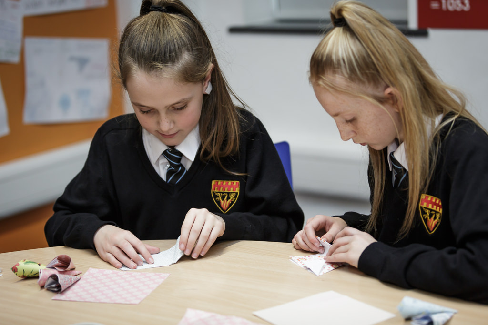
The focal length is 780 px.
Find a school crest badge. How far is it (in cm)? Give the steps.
Pixel: (430, 212)
Endpoints: (428, 195), (432, 232)
Span in the image = √((432 - 428)² + (232 - 195)²) = 37 px
True span ≈ 6.7 cm
Depth = focal length × true span / span in the image = 780 × 6.7 / 37 = 141.2 cm
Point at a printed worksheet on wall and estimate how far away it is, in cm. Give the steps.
Pixel: (66, 80)
Endpoints: (23, 115), (108, 44)
Span in the image = √((108 - 23)² + (115 - 44)²) = 111 px
True span ≈ 38.0 cm
Depth = focal length × true span / span in the image = 780 × 38.0 / 111 = 267.0 cm
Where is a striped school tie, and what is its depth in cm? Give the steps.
Pixel: (397, 171)
Endpoints: (392, 151), (399, 185)
Span in the image = √((399 - 392)² + (185 - 151)²) = 35 px
True span ≈ 6.5 cm
Depth = focal length × true span / span in the image = 780 × 6.5 / 35 = 144.9 cm
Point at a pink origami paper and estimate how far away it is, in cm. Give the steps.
Pixel: (112, 286)
Endpoints: (53, 297), (168, 275)
Span in the image = √((168 - 53)² + (297 - 275)²) = 117 px
True span ≈ 20.5 cm
Depth = focal length × true span / span in the image = 780 × 20.5 / 117 = 136.7 cm
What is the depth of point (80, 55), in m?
2.73
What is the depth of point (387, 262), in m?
1.31
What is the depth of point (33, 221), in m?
2.58
